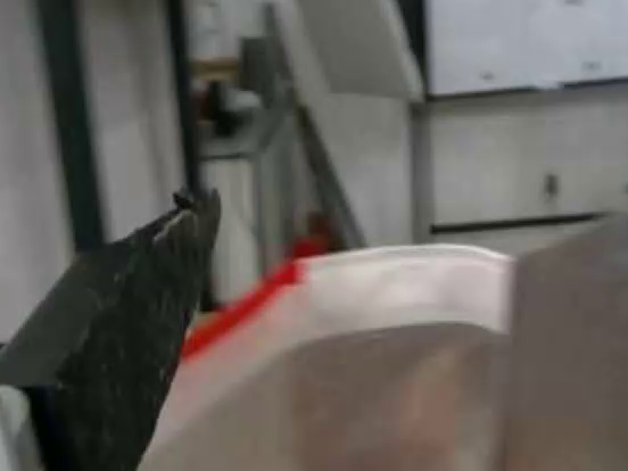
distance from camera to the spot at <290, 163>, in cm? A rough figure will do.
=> 274 cm
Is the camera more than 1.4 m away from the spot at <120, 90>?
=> no
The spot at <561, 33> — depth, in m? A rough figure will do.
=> 2.48 m
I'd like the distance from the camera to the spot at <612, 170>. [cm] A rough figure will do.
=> 283 cm
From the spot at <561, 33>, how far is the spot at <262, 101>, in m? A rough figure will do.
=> 1.43 m
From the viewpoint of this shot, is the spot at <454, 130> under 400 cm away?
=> yes
